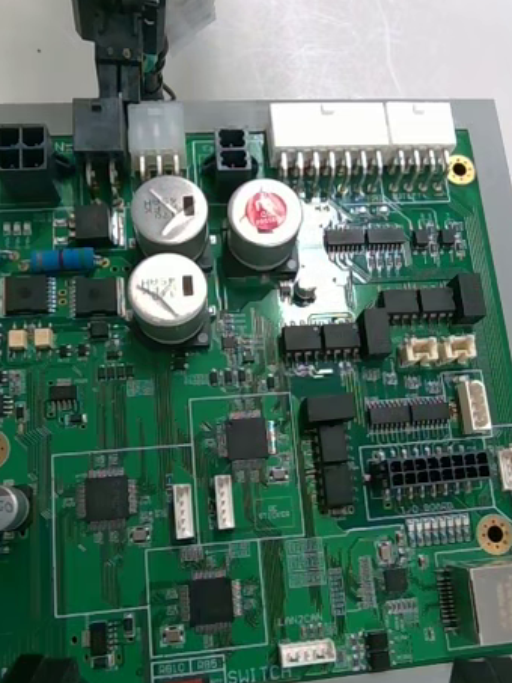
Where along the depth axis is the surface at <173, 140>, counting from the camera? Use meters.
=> 0.155 meters.
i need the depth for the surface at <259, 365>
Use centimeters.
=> 14.7 centimeters.
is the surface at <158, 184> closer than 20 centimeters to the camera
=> Yes.
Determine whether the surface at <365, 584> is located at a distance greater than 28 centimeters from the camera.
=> No.
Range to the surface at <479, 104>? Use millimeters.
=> 177 millimeters.
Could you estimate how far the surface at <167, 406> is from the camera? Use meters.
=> 0.142 meters.
